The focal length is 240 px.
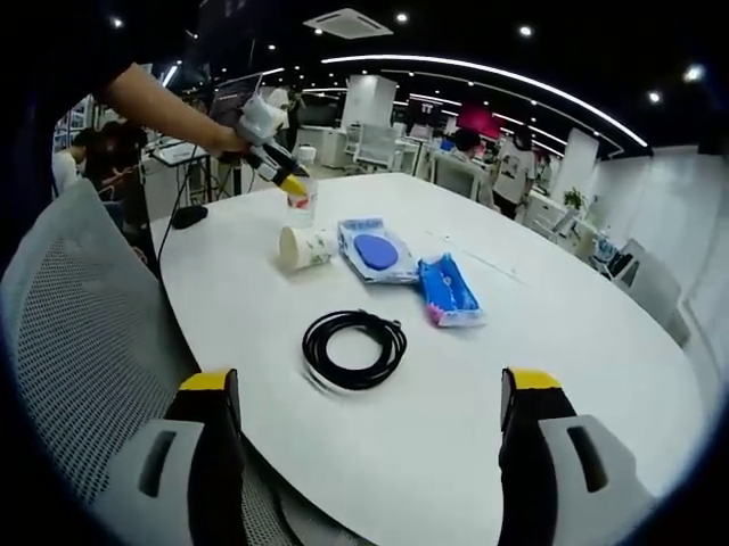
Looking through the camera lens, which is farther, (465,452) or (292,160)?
(292,160)

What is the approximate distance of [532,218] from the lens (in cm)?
197.4

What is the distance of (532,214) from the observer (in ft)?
6.43

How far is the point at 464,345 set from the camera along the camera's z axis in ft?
1.02

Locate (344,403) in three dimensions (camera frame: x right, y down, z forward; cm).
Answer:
(-2.5, 13.7, 21.7)

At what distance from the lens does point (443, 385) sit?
0.827 feet

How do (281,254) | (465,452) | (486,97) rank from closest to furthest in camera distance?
(465,452)
(281,254)
(486,97)

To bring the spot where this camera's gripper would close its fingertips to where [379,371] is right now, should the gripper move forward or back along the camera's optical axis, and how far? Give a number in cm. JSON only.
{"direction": "forward", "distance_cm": 11.9}

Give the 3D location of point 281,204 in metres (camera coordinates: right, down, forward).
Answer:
(-0.235, -0.174, 0.604)

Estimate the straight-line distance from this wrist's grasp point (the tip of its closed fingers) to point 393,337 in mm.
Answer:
165

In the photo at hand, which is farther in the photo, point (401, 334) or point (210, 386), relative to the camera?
point (401, 334)

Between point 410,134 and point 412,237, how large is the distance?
3688 mm

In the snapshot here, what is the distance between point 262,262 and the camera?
383 millimetres

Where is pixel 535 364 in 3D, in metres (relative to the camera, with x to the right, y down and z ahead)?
(0.261, 0.150, 0.289)

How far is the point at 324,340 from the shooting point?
0.27 metres

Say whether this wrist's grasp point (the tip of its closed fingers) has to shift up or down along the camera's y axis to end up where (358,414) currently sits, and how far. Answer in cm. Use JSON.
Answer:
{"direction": "down", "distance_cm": 9.0}

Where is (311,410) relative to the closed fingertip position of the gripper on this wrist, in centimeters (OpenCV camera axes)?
(-6.8, 8.4, 7.5)

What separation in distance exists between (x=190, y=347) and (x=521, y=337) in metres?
0.49

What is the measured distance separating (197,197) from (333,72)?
5.55 meters

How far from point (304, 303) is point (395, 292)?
14.5 cm

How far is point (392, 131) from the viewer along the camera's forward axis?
2.78m

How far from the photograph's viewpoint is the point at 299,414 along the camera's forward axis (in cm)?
19.5

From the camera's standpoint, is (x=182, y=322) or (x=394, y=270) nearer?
(x=182, y=322)

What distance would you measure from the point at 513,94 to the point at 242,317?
5.96 meters

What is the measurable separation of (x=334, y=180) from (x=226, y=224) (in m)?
0.52

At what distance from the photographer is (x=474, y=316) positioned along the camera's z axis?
0.33 meters

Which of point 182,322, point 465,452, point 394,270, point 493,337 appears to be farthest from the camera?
point 394,270
